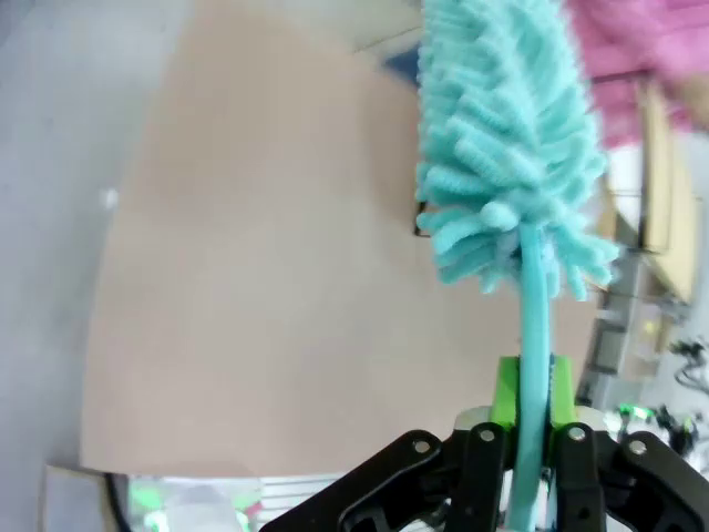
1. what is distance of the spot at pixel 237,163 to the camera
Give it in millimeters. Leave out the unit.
428
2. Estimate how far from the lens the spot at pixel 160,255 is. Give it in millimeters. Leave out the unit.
369
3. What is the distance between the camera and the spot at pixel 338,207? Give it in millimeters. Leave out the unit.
548
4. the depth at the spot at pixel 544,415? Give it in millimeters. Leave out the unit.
115
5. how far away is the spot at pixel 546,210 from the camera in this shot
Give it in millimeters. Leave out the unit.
139
